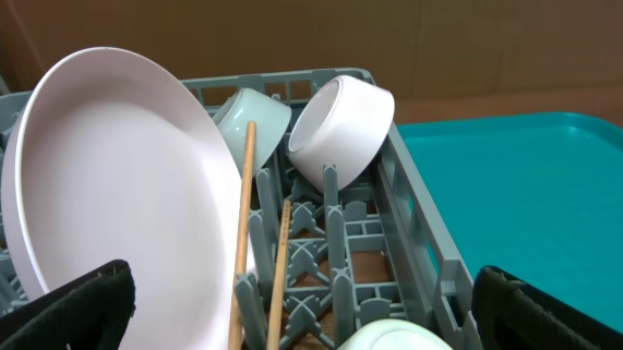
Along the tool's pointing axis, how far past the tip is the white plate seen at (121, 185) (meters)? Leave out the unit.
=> 0.091
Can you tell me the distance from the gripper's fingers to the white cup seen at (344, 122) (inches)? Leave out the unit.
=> 8.2
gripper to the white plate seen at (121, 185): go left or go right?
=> left
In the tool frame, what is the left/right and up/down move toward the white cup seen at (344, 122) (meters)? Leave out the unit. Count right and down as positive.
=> [0.032, 0.033]
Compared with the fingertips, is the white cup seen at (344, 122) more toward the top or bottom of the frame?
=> top
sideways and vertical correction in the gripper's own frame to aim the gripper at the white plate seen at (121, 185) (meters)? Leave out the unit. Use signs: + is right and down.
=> [-0.098, 0.026]
